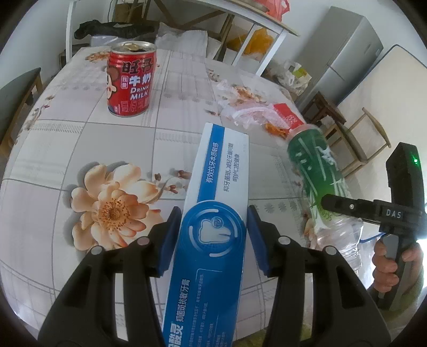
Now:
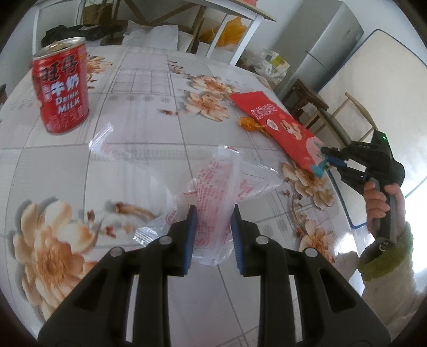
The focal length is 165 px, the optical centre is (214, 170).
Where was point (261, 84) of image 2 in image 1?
[284, 96]
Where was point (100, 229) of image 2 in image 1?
[165, 187]
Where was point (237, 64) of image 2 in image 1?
[262, 75]
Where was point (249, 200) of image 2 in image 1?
[269, 184]
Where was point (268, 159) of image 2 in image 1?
[286, 157]
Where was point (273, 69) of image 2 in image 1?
[295, 80]
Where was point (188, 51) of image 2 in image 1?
[216, 57]
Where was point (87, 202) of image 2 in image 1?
[154, 168]
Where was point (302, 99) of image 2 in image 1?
[321, 111]
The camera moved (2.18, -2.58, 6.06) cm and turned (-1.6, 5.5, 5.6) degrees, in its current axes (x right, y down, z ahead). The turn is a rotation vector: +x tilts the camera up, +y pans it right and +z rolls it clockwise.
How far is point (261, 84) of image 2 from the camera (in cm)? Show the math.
Match in image 1: (284, 96)
Lens distortion: too large to triangulate
Estimated depth ≈ 41.8 cm
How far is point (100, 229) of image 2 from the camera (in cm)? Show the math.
Match in image 1: (165, 187)
Lens distortion: too large to triangulate
Estimated depth ≈ 9.4 cm
